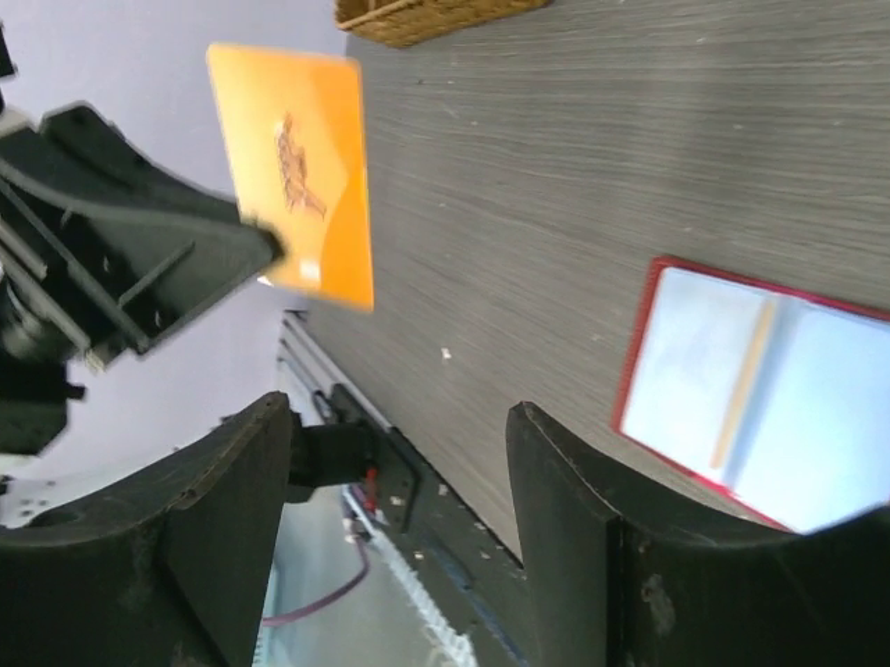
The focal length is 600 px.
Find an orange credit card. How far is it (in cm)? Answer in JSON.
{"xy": [287, 93], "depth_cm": 17.7}
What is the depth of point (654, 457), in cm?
32.9
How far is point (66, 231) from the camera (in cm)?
23.9
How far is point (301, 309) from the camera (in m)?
0.853
